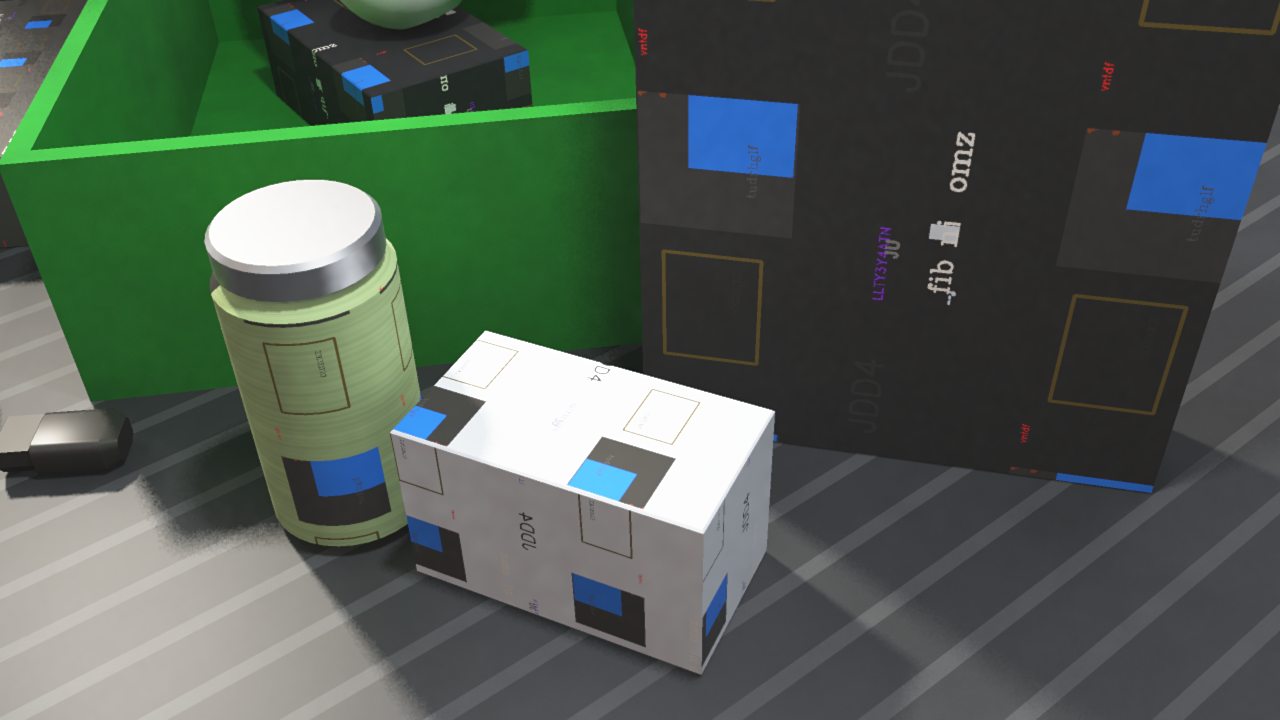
How far is the spot at pixel x=942, y=392 away from the jar @ x=317, y=352, in inches?
9.4 inches
How far is the box @ x=588, y=495 away from the spot at pixel x=997, y=240, in inches?
6.8 inches
How far is the spot at pixel x=1221, y=97 away from the spot at pixel x=198, y=314, in inches?
16.0 inches
How far is the spot at pixel x=832, y=417 away from the spot at pixel x=131, y=695, in inches?
11.1 inches
